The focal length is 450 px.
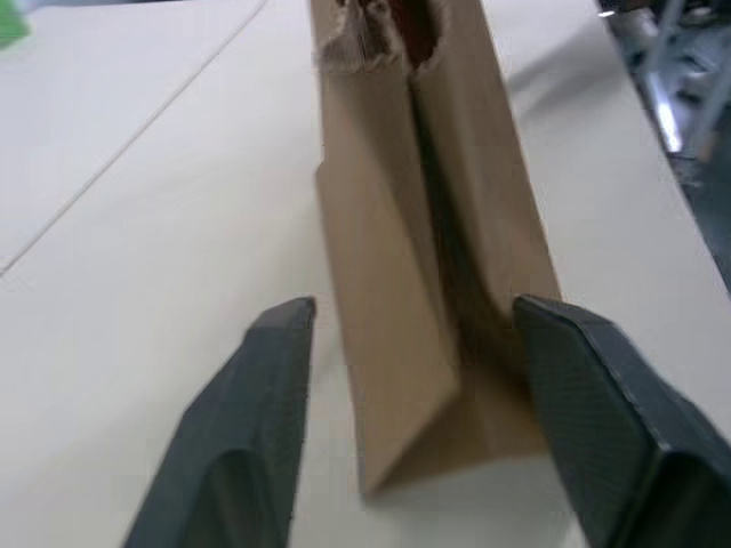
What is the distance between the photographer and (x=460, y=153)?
8.3cm

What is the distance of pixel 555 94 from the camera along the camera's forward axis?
303mm

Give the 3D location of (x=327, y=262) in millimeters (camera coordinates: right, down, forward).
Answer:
(-16, -8, 229)

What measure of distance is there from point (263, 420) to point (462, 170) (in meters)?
0.057

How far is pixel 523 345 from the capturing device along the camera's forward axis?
9.2 cm

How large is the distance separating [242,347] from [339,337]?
0.407 ft

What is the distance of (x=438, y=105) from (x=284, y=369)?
0.053 metres

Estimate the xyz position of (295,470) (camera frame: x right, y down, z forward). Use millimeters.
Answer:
(-11, 34, 79)

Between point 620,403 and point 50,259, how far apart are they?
31.8cm

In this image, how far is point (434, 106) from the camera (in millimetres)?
80

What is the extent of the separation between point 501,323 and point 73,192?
32.9 centimetres

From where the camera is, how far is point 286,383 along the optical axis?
7.0 cm

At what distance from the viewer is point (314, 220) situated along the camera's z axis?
256 millimetres

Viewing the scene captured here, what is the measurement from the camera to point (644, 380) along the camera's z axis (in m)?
0.061

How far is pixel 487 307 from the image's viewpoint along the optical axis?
9.6cm

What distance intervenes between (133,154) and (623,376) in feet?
1.182

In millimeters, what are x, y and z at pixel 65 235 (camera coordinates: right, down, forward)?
(-190, -28, 292)

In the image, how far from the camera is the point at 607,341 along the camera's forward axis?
0.223ft
